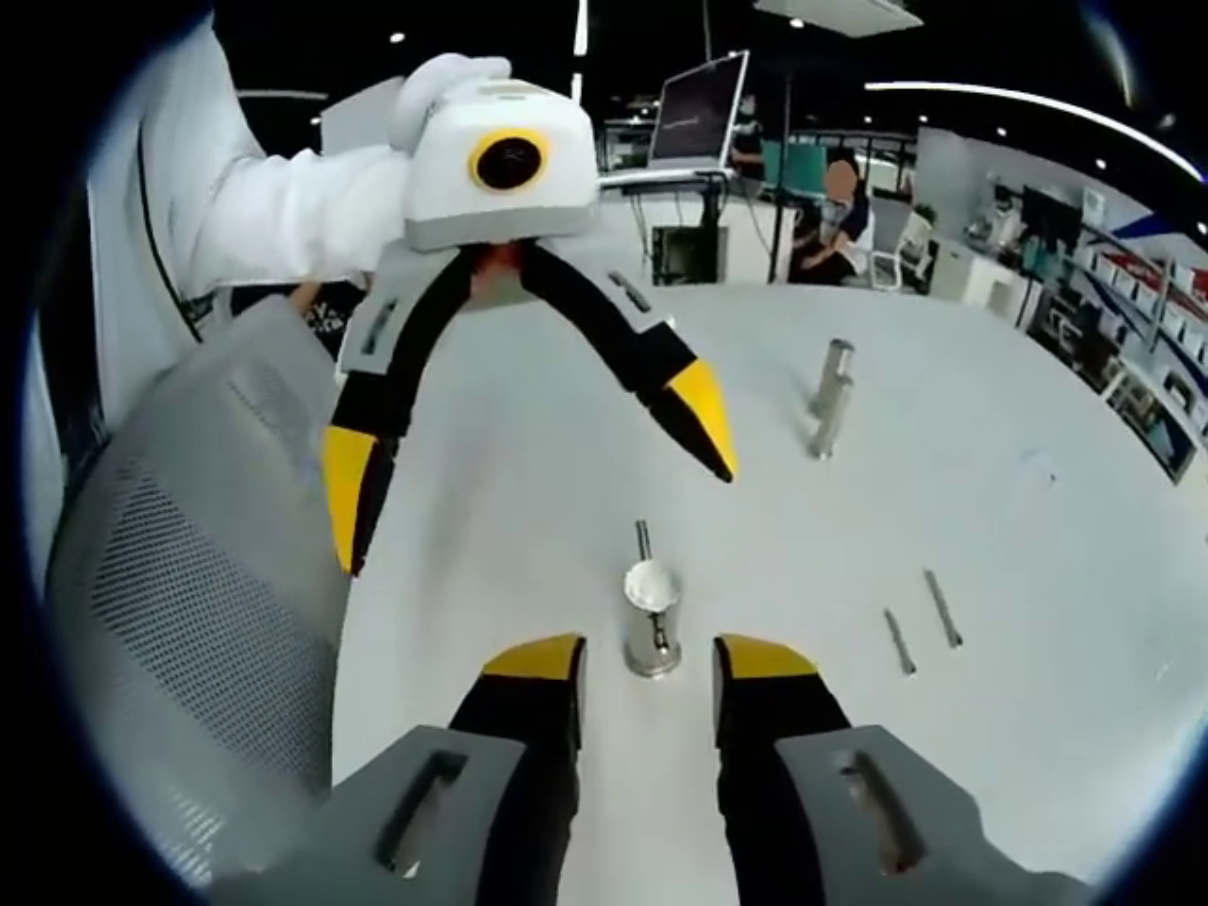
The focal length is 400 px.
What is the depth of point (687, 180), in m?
0.529
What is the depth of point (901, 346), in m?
0.413
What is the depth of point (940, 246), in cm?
205.1
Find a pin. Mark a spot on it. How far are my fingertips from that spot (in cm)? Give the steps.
Where the fingertips would meet: at (640, 646), depth ≈ 12.5 cm
Pin: at (652, 625), depth ≈ 12.6 cm
Ahead = object depth - fingertip depth = 12.6 - 12.5 = 0.1 cm
Right of the fingertips ≈ 0.4 cm
Down from the fingertips ≈ -0.8 cm
Straight-line distance = √(ahead² + right² + down²) = √(0.1² + 0.4² + (-0.8)²) = 0.9 cm
